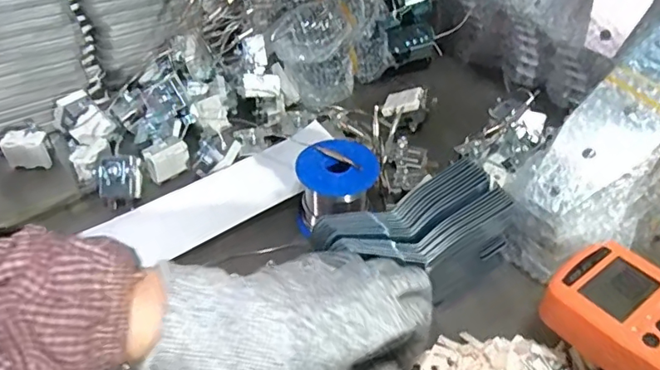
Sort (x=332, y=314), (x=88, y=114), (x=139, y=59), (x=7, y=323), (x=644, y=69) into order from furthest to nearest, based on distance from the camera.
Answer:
1. (x=139, y=59)
2. (x=88, y=114)
3. (x=644, y=69)
4. (x=332, y=314)
5. (x=7, y=323)

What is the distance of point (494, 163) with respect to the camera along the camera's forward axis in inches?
17.23

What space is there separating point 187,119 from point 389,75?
234mm

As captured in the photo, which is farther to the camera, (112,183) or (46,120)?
(46,120)

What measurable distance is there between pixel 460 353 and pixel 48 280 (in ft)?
0.805

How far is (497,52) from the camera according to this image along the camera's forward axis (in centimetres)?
61.2

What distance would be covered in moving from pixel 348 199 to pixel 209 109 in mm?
190

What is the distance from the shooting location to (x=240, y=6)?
0.565m

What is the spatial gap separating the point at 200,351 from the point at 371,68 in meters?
0.406

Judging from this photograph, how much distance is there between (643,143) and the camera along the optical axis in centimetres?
34.1

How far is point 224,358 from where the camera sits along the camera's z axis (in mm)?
263

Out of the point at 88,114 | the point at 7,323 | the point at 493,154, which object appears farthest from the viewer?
the point at 88,114

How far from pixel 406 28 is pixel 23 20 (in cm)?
39.5

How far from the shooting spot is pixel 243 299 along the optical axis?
279 mm

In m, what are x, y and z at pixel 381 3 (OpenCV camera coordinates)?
(0.054, -0.191, 0.554)

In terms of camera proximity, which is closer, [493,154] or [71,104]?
[493,154]

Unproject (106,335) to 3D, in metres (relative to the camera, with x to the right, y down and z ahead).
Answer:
(-0.104, 0.071, 0.247)

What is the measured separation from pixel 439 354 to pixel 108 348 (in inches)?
7.99

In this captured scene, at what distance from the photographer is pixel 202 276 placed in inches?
11.01

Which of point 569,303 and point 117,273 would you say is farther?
point 569,303

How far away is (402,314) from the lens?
0.296 m

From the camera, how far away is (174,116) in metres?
0.492

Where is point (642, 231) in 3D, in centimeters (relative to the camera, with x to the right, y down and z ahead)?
(23.4, 3.5, 39.5)
